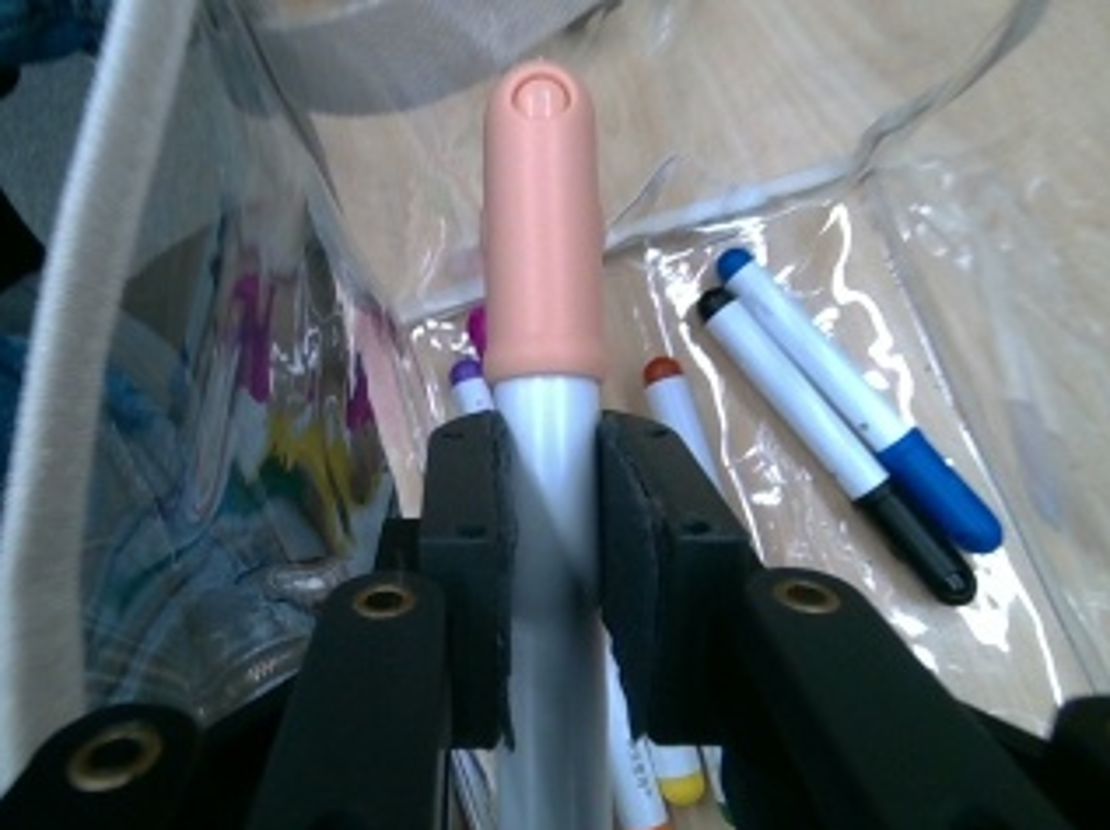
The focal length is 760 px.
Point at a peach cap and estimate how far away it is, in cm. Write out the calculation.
Location: (544, 225)
Opposite edges: (484, 220), (600, 220)
Size in pixels = 600 - 484 = 116 px
Physical size ~ 1.8 cm
Distance from the camera = focal length * physical size / size in pixels = 760 * 1.8 / 116 = 11.8 cm
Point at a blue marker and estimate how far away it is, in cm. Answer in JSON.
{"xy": [926, 478], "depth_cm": 25.3}
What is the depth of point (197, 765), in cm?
5.6
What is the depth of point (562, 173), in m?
0.115
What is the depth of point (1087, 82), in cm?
29.7
